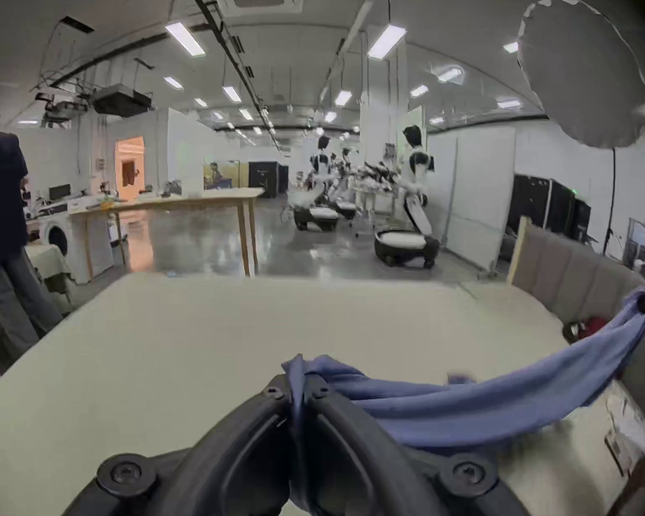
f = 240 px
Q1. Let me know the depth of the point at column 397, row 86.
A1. I'd say 4.8 metres.

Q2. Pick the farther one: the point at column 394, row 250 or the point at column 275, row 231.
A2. The point at column 275, row 231 is deeper.

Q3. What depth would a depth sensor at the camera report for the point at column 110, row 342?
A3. The point at column 110, row 342 sits about 0.5 metres away.

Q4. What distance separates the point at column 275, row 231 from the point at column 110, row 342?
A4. It comes to 3.5 metres.

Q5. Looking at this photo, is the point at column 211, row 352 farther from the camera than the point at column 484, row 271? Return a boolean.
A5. False

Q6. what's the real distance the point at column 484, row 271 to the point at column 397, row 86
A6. roughly 4.9 metres

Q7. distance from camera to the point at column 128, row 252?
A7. 2.5 metres from the camera.

